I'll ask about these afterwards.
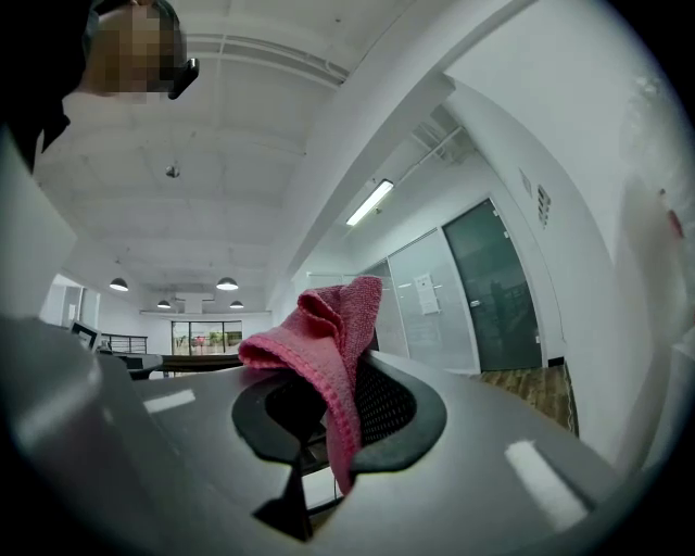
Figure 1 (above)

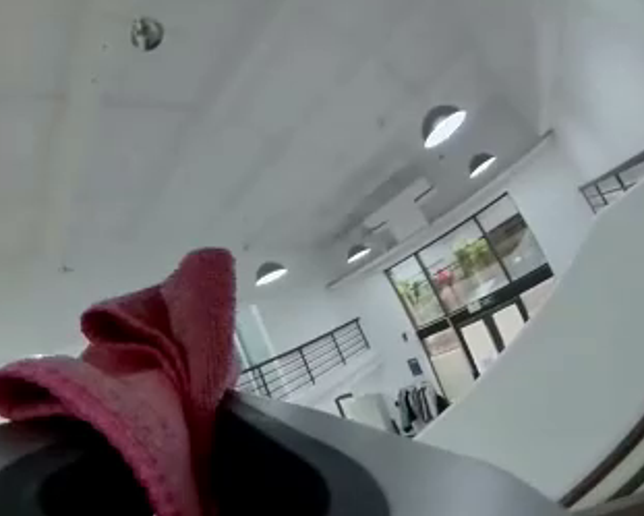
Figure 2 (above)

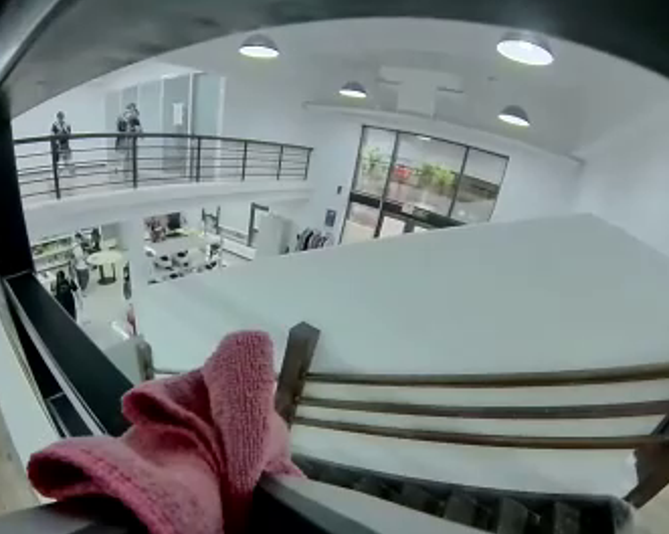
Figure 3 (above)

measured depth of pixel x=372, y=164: 7.2 m
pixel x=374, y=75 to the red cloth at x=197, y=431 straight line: 6.7 m
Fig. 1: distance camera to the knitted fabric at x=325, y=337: 0.1 m
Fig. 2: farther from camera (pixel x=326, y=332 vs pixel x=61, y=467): pixel x=326, y=332
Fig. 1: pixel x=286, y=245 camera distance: 2.5 m
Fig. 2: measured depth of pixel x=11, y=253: 2.5 m
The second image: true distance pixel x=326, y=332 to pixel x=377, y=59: 5.3 m
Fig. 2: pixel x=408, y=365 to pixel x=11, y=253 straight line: 7.7 m
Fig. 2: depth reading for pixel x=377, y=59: 3.3 m
